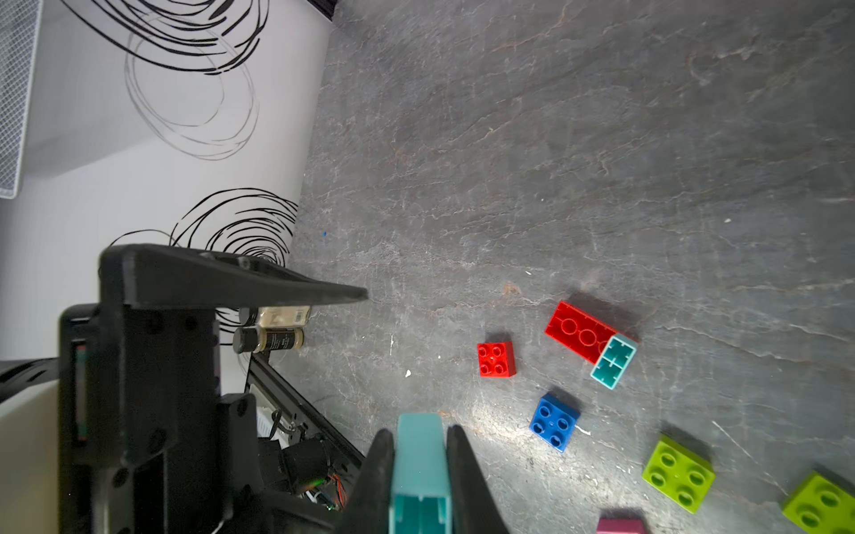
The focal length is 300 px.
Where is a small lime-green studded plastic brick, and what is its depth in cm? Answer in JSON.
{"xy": [678, 471], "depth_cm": 21.2}
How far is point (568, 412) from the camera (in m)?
0.263
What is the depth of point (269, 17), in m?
0.576
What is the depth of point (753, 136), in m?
0.217
